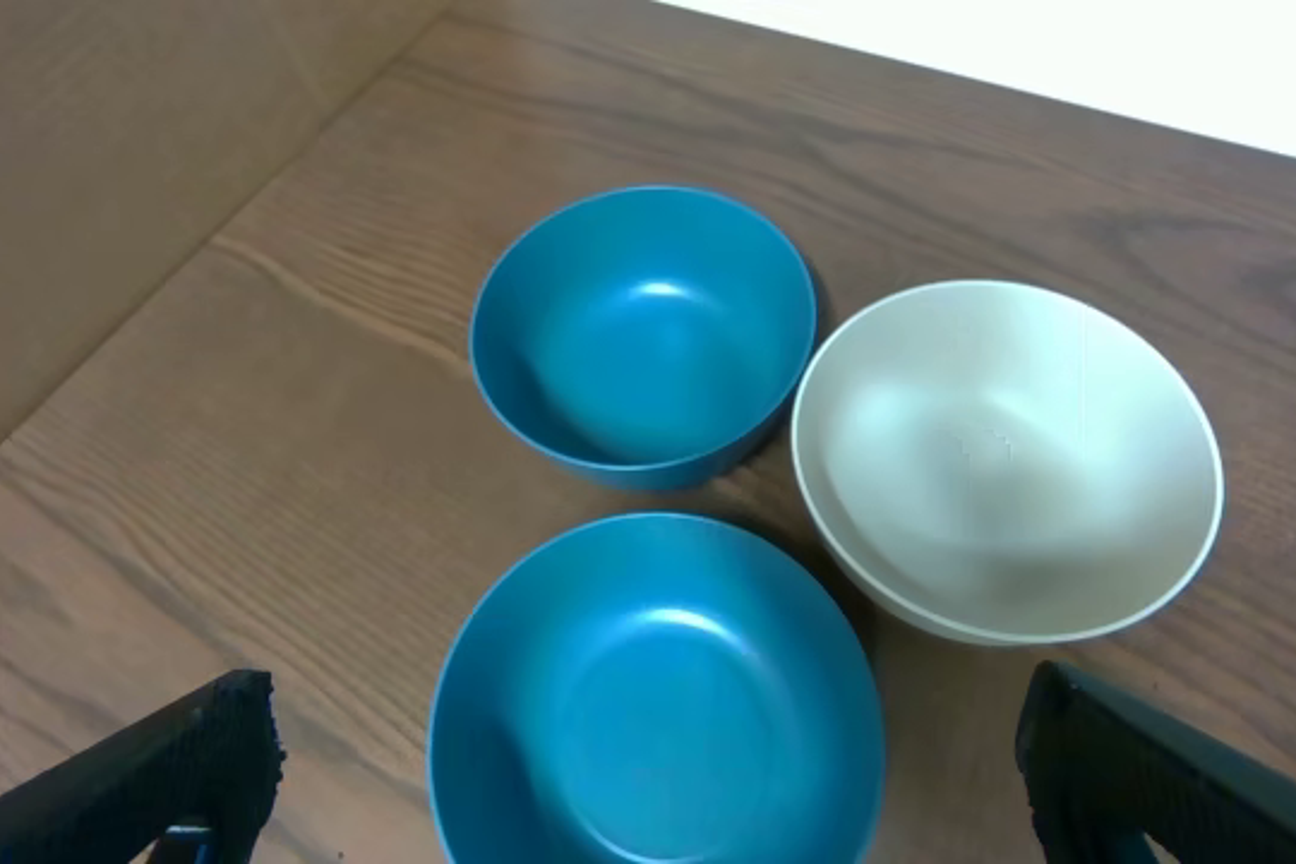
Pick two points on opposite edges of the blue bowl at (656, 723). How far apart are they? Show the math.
Real size: about 16.7 cm
Opposite edges: (438, 688), (872, 688)
Size in pixels = 872 - 438 = 434 px
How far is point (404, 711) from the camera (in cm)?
36.1
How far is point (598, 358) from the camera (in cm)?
44.6
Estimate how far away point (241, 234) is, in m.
0.535
